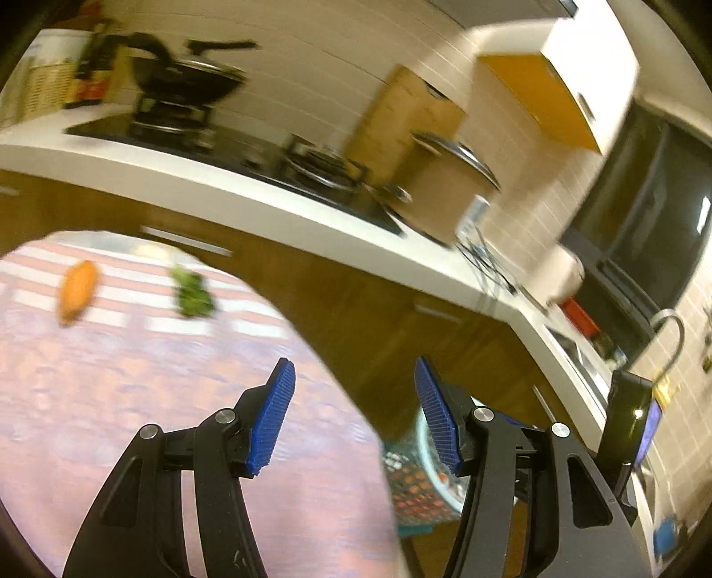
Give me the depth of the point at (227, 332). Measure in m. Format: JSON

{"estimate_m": 0.27}

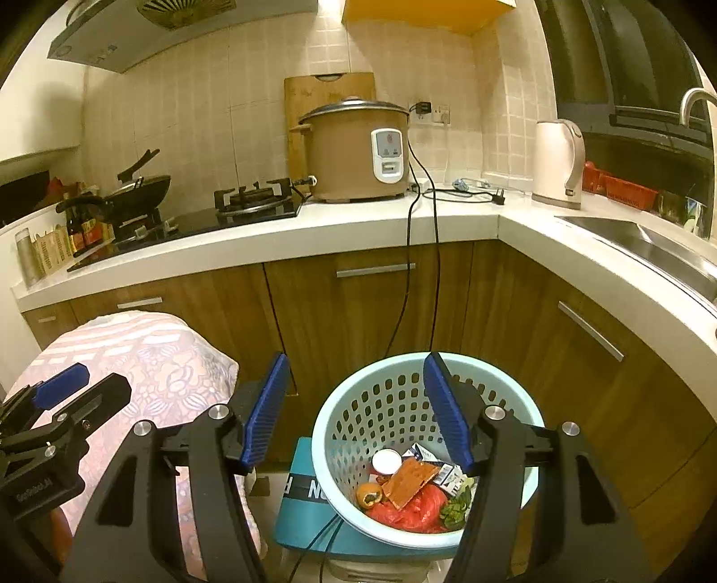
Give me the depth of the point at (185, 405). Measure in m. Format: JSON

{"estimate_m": 0.25}

